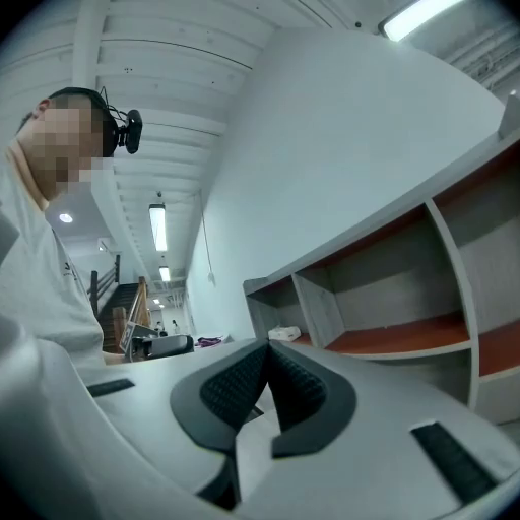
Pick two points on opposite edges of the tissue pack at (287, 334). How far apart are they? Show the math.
Physical size ~ 11.6 cm
Opposite edges: (268, 334), (301, 334)
Apparent size = 301 - 268 = 33 px
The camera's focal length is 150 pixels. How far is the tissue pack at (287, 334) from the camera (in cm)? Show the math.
Distance = focal length * physical size / apparent size = 150 * 11.6 / 33 = 52.7 cm
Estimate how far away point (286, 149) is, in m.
0.552
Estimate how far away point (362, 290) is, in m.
0.361
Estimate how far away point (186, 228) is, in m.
2.489
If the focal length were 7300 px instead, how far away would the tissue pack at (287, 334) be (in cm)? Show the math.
Distance = focal length * physical size / apparent size = 7300 * 11.6 / 33 = 2566.1 cm
